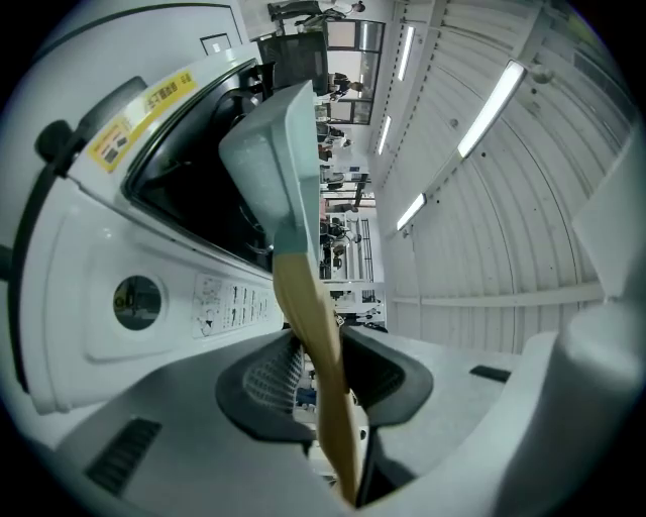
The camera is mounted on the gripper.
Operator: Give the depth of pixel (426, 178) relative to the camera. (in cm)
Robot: 247.4
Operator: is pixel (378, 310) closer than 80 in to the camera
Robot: no
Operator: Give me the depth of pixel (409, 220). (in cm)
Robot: 287.3
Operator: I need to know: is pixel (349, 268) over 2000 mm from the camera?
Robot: yes
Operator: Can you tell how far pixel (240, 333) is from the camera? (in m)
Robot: 0.115
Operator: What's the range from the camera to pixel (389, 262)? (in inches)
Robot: 164.8
